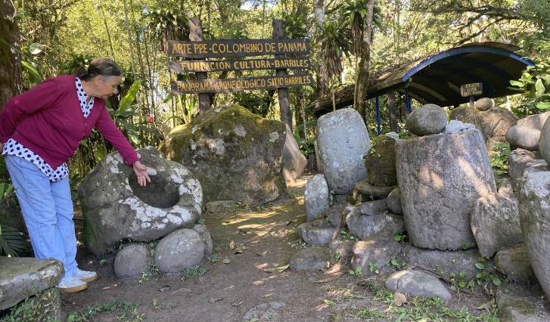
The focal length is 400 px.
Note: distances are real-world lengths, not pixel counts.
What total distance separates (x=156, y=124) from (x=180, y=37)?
8.05 ft

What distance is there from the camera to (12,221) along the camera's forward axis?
3763 mm

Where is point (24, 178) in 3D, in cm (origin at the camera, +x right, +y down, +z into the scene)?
(-190, 13, 307)

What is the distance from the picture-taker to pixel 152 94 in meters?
10.6

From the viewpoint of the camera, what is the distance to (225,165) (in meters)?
6.38

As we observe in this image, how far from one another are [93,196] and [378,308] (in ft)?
9.00

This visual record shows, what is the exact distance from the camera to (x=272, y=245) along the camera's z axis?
15.0 feet

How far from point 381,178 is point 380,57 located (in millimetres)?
10197

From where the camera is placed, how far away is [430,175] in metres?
3.25

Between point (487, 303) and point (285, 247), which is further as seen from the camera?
point (285, 247)

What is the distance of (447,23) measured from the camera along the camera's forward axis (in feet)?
42.1

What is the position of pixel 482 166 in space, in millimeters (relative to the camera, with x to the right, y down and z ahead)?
(1664, 46, 3225)

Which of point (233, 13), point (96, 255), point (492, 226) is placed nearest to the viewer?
point (492, 226)

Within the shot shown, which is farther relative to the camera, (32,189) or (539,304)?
(32,189)

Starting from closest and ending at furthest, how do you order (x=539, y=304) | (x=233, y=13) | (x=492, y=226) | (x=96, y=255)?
(x=539, y=304)
(x=492, y=226)
(x=96, y=255)
(x=233, y=13)

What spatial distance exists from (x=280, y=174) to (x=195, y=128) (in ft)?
5.07

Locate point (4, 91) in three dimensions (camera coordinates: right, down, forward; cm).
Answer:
(-292, -76, 437)

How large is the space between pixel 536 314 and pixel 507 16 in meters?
11.1

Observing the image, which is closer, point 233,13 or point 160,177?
point 160,177

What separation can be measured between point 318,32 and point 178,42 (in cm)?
503

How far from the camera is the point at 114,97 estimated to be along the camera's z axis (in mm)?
8798

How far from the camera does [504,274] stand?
2.84 metres

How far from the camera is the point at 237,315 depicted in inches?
116
